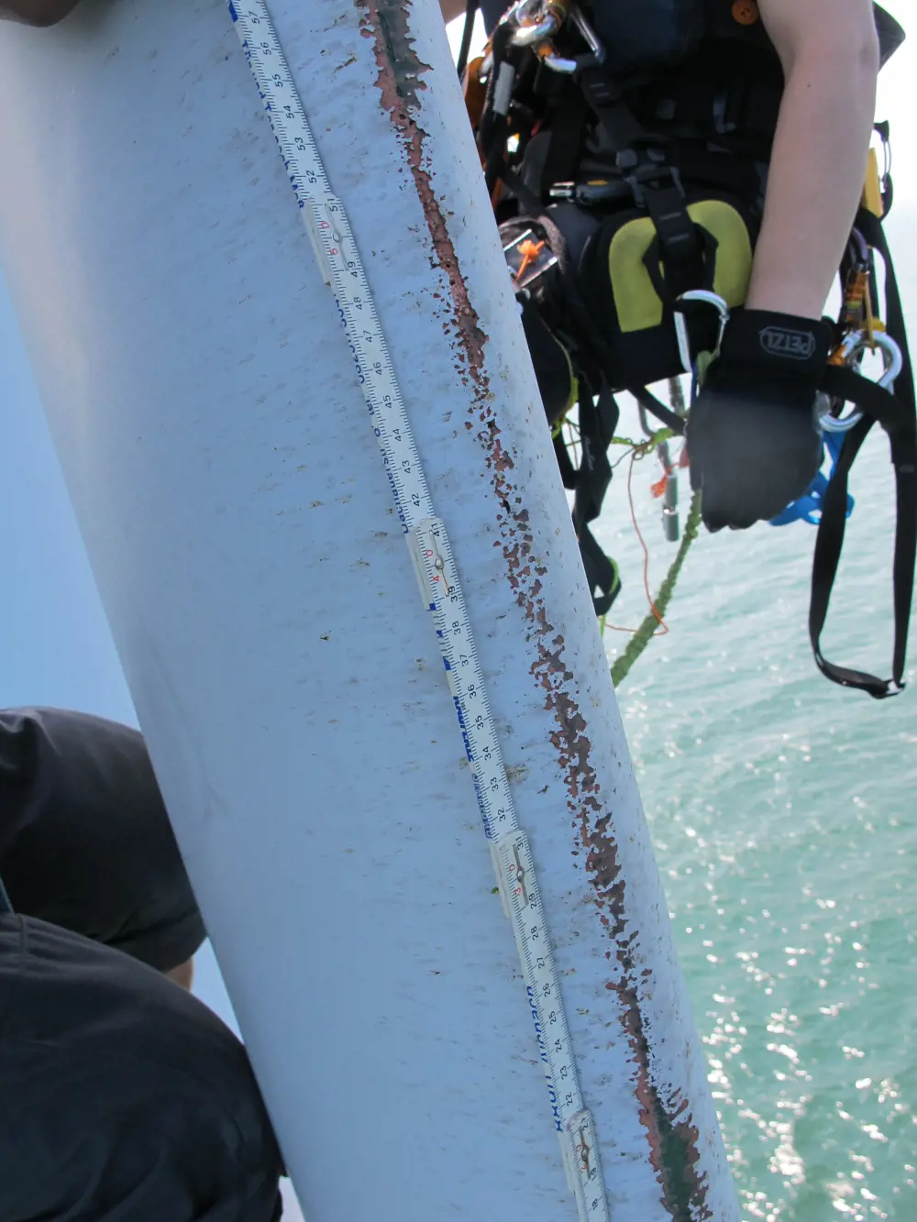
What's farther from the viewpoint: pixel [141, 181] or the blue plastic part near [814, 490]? blue plastic part near [814, 490]
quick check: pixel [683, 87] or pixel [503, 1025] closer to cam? pixel [503, 1025]
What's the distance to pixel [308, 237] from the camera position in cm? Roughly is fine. 59
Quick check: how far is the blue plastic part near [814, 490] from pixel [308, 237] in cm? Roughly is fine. 53
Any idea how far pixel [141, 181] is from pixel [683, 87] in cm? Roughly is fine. 43
